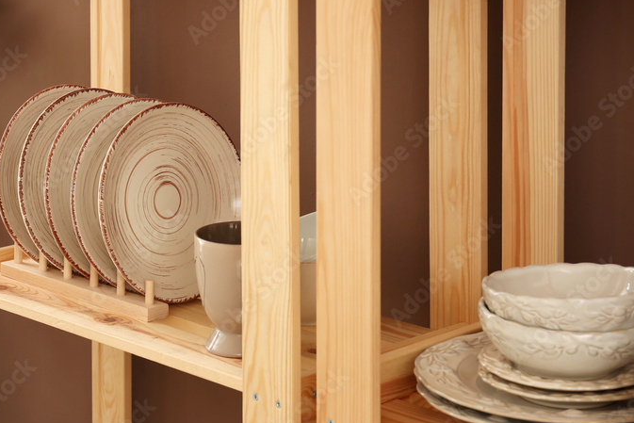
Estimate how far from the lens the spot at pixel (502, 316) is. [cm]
It's roughly 122.8 cm from the lens.
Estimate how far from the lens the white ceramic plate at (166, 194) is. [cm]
It's roughly 151.6 cm from the lens.
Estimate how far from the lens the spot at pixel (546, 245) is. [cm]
It's roughly 136.5 cm from the lens.
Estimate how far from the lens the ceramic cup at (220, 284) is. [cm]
It's roughly 135.1 cm from the lens.
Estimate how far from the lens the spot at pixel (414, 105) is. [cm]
It's roughly 158.0 cm from the lens.
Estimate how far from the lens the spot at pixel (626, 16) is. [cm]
It's roughly 139.0 cm from the lens.
